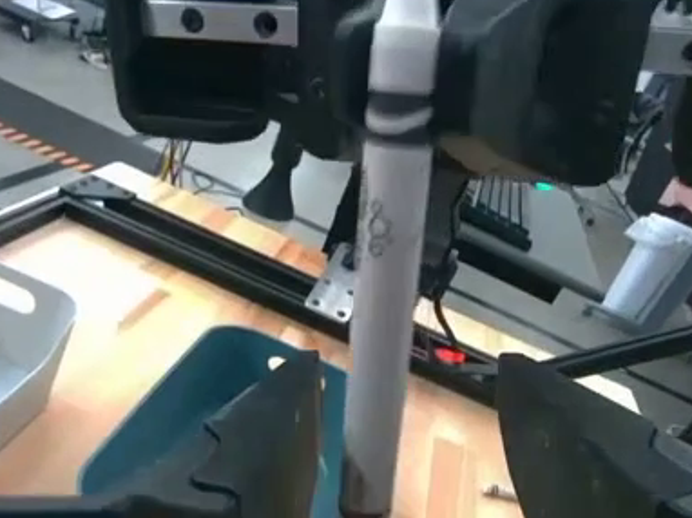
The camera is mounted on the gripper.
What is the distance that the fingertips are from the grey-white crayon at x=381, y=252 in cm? 3.8 centimetres
